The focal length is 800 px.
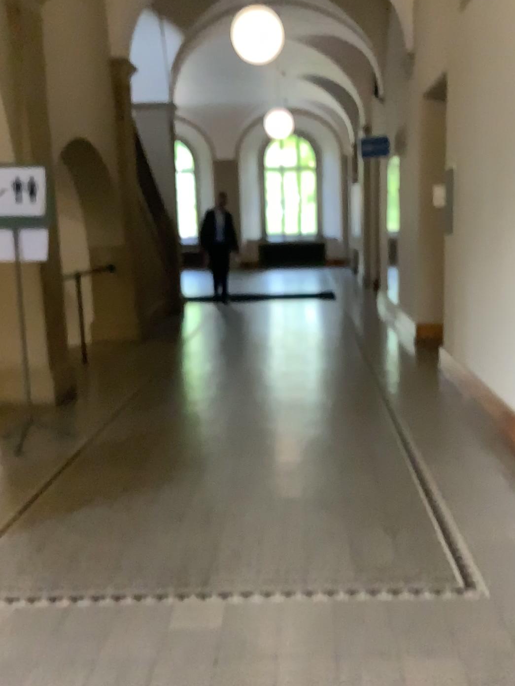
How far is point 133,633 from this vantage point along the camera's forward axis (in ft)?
9.52

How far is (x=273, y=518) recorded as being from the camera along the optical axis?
159 inches

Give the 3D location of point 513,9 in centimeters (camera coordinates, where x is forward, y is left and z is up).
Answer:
(470, -150, 196)

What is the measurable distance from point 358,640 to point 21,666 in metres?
1.15

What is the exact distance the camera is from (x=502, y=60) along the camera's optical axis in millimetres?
4943

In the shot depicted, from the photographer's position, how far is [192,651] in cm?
276

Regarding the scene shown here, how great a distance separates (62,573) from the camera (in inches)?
135

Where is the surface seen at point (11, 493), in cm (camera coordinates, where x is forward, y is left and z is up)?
(451, 137, -84)

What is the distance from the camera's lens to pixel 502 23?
4948mm

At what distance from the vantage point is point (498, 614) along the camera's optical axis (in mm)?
2970

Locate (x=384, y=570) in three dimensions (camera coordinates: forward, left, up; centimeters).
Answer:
(338, -54, -97)

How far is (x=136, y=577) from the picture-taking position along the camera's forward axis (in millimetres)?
3376

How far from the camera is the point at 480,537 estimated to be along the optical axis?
146 inches
